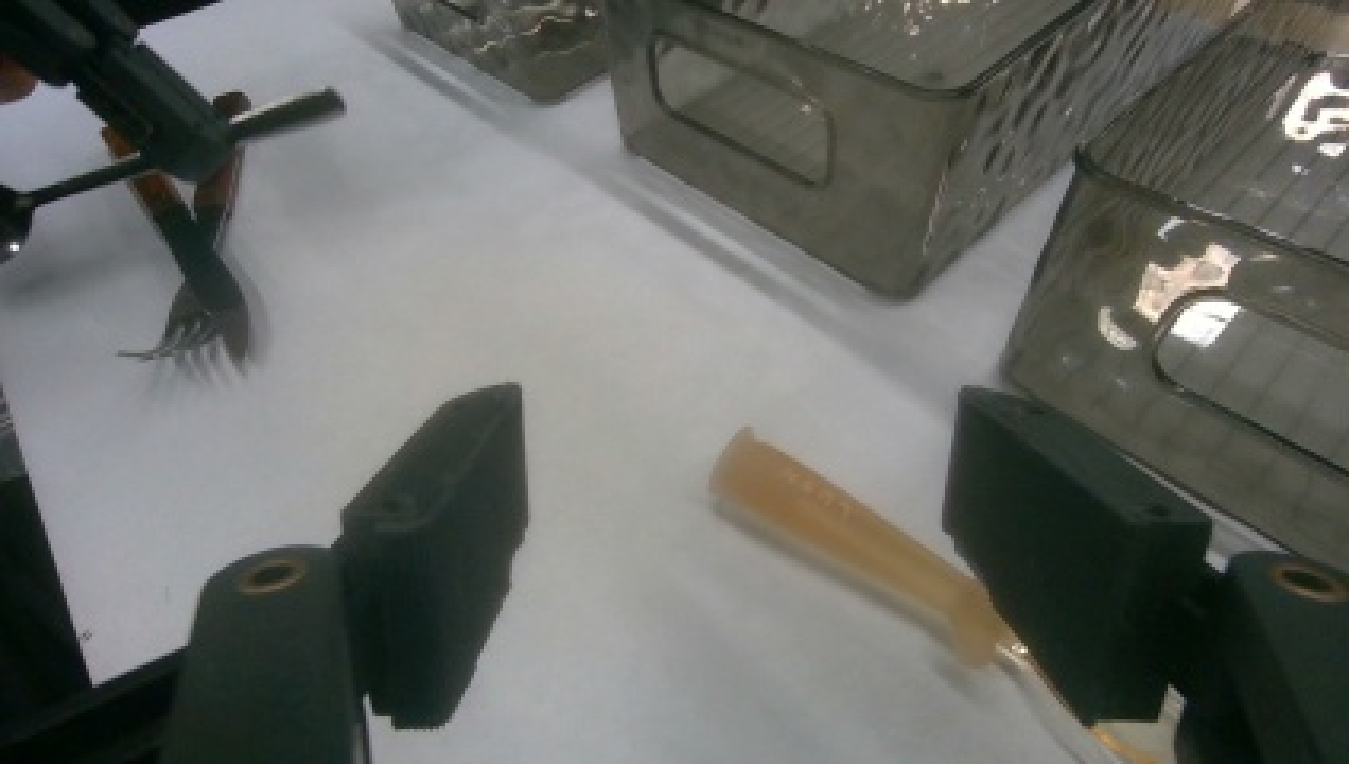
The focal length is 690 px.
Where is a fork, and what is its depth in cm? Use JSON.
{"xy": [195, 326], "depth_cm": 25.5}
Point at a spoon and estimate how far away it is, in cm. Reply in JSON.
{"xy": [287, 116], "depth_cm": 27.0}
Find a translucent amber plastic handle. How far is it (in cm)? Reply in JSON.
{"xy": [765, 485], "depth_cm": 18.2}
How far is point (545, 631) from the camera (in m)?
0.176
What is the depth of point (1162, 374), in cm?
16.8
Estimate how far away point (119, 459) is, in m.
0.221
